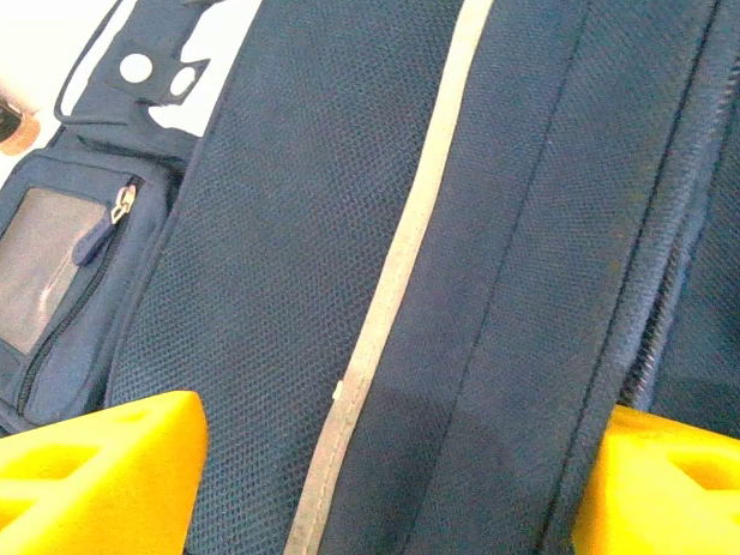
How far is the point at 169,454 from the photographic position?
0.081 m

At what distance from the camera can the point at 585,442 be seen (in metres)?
0.077

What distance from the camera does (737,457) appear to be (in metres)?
0.067

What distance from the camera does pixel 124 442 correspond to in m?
0.071

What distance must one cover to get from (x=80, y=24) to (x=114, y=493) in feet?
1.407

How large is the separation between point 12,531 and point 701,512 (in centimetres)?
8.0

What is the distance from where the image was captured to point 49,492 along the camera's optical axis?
60 millimetres

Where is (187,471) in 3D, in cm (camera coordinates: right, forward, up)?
(-3.4, 8.8, -3.7)

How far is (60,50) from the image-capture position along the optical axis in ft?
1.240

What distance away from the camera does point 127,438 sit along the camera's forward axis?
7.2 centimetres

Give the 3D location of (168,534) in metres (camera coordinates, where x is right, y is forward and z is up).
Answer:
(-0.035, 0.081, -0.044)

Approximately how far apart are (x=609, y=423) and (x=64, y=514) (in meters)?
0.079

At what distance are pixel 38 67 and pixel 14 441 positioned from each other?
0.423m

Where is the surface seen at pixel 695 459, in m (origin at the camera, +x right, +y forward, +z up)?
(0.049, 0.070, -0.028)

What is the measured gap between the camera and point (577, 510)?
79mm

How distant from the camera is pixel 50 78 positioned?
39.0 centimetres

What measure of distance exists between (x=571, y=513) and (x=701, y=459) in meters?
0.022
